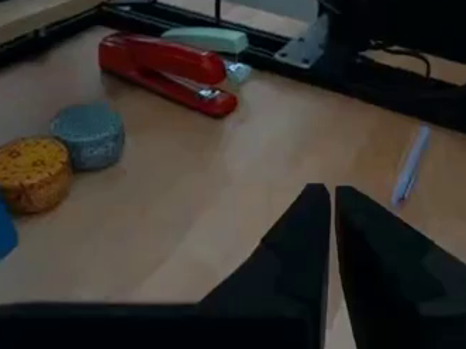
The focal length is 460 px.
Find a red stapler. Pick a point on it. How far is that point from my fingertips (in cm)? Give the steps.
Where the fingertips would meet: at (330, 205), depth ~ 11.0 cm
Red stapler: at (179, 71), depth ~ 50.8 cm
Ahead = object depth - fingertip depth = 50.8 - 11.0 = 39.8 cm
Right of the fingertips ~ -13.1 cm
Down from the fingertips ~ -8.0 cm
Distance = sqrt(ahead**2 + right**2 + down**2) = sqrt(39.8**2 + (-13.1)**2 + (-8.0)**2) = 42.7 cm
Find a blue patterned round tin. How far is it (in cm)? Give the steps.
Pixel: (89, 128)
Opposite edges: (83, 104), (93, 169)
Size in the image = sqrt((93 - 83)**2 + (169 - 104)**2) = 66 px
Physical size ~ 6.3 cm
Depth = focal length * physical size / size in the image = 460 * 6.3 / 66 = 43.9 cm
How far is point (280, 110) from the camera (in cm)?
53.6
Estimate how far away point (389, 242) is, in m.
0.074
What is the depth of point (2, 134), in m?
0.454
